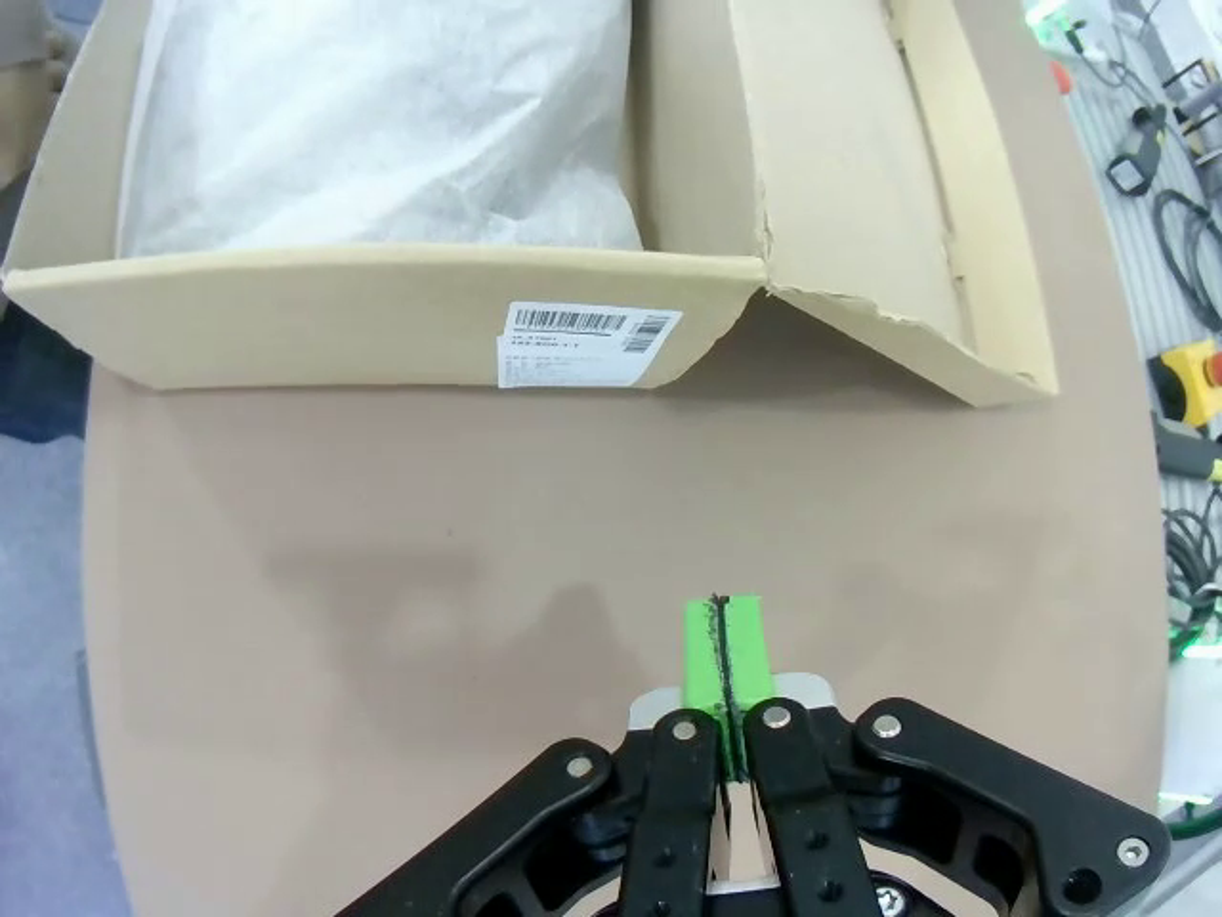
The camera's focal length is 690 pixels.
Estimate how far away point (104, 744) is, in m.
0.217
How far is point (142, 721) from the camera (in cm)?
22.4
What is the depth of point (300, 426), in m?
0.256
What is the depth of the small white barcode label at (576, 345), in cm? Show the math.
Real span ≈ 5.2 cm
Edge pixels: (497, 345), (661, 345)
Apparent span = 661 − 497 = 164 px
Depth = focal length × real span ÷ apparent span = 690 × 5.2 ÷ 164 = 21.9 cm
